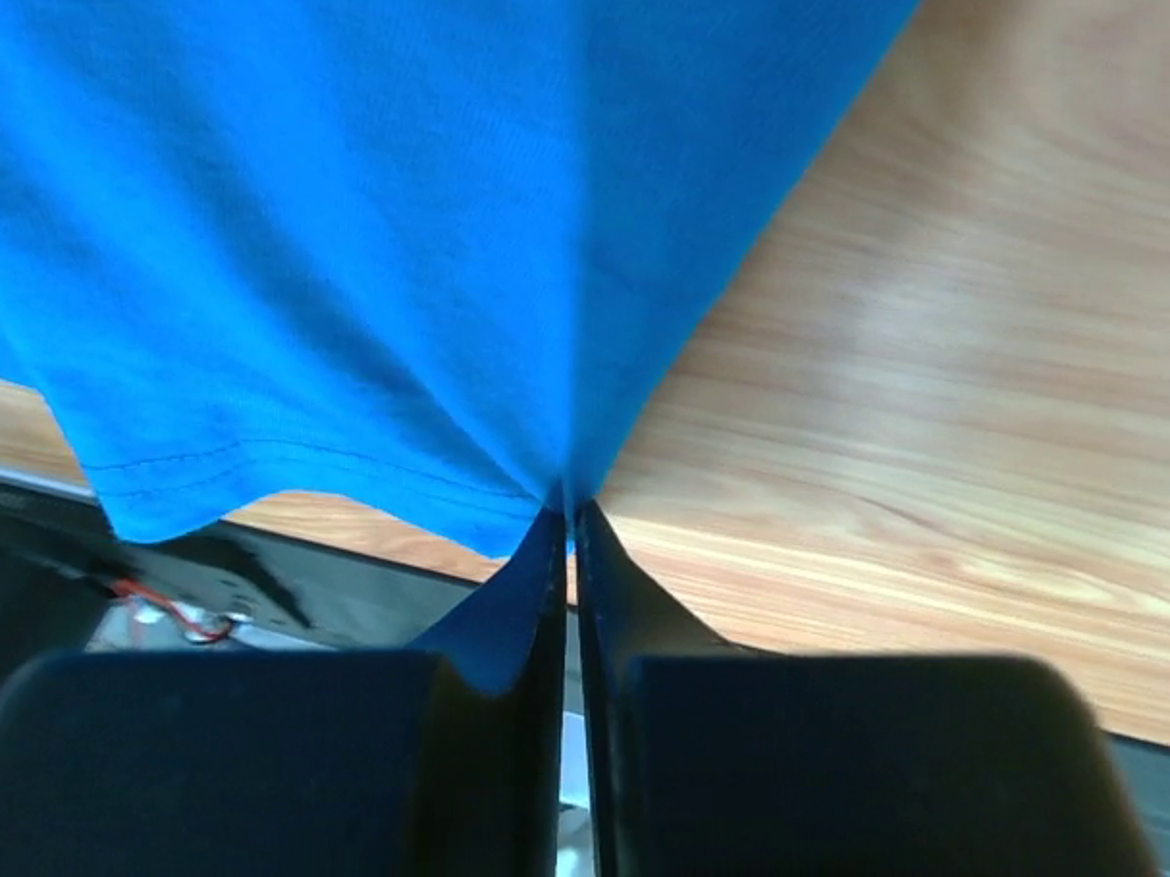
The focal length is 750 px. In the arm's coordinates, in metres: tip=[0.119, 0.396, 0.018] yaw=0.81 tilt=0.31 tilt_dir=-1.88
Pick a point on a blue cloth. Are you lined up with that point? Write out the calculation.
Blue cloth: at (376, 232)
Spot straight below the gripper: (575, 509)
Error right in the picture ≈ -0.024 m
Error up in the picture ≈ 0.071 m
Picture right, in the arm's axes = (cos(yaw), sin(yaw)) = (cos(0.81), sin(0.81)) = (0.689, 0.724)
Picture up, in the arm's axes = (-sin(yaw), cos(yaw)) = (-0.724, 0.689)
Move = error right × picture right + error up × picture up = -0.024 × (0.689, 0.724) + 0.071 × (-0.724, 0.689) = (-0.068, 0.032) m
New position = tip + move = (0.119, 0.396) + (-0.068, 0.032) = (0.051, 0.428) m
Length of the move = √((-0.068)² + 0.032²) = 0.075 m
Lined up (within 0.02 m)? 0.075 ≥ 0.02, so no
